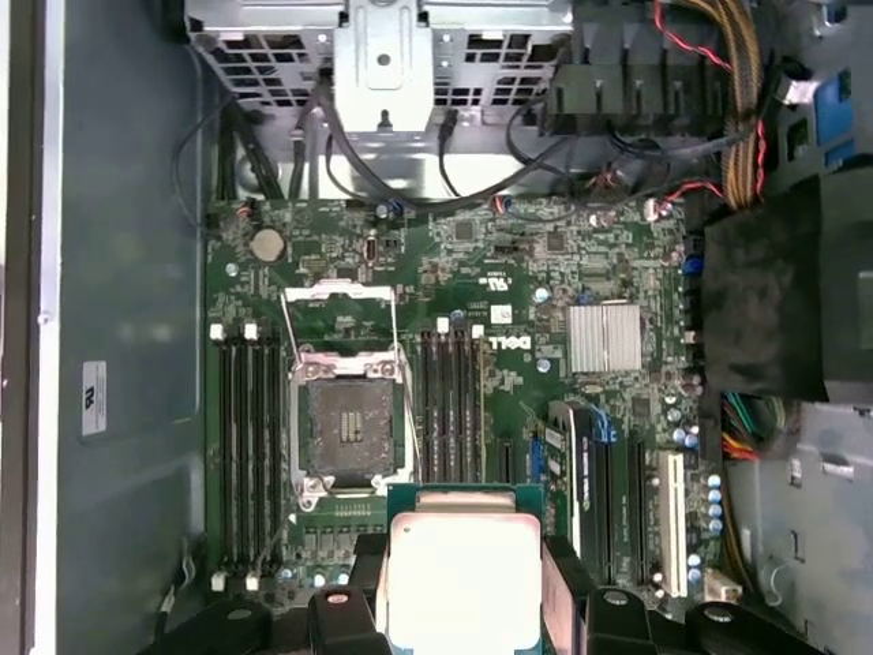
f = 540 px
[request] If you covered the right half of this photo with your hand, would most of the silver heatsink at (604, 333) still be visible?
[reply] No
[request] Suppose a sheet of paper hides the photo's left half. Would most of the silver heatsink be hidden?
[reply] No
